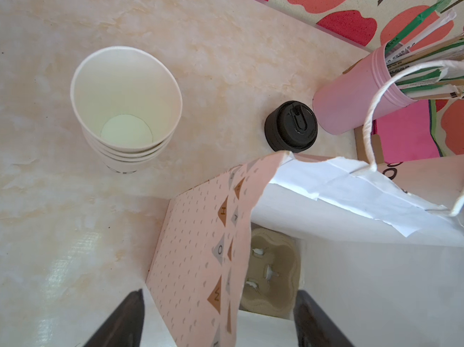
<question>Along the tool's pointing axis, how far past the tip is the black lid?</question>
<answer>12.7 inches</answer>
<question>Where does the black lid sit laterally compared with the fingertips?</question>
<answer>Right 4.8 inches</answer>
